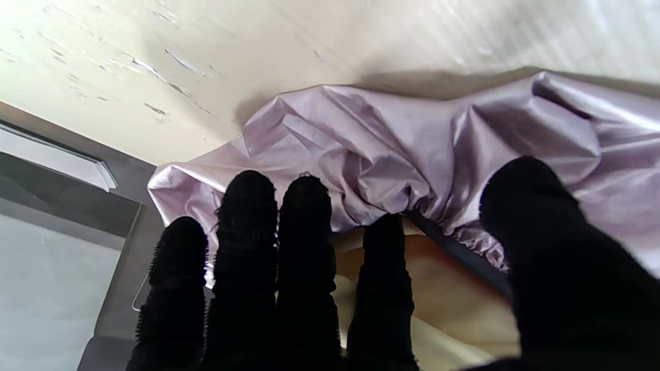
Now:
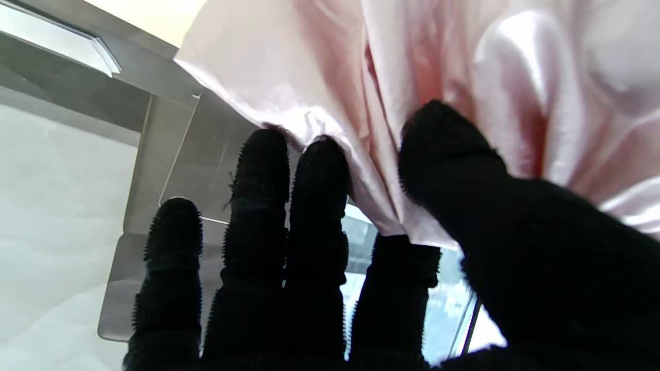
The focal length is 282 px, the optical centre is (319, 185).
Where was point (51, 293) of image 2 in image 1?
out of view
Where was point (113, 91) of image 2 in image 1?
[107, 205]
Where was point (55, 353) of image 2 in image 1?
out of view
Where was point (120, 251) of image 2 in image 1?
[89, 352]
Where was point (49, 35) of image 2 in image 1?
[62, 163]
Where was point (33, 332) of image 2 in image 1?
out of view
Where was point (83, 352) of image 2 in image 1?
out of view
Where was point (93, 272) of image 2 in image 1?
out of view
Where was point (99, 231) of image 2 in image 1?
[71, 332]
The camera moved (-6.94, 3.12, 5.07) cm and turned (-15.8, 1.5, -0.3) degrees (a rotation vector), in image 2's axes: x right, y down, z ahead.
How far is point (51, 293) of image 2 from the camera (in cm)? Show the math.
Same point in image 1: out of view, so can't triangulate
Depth: about 36.8 cm
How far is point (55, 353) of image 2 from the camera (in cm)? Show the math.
Same point in image 1: out of view, so can't triangulate
Depth: about 37.6 cm
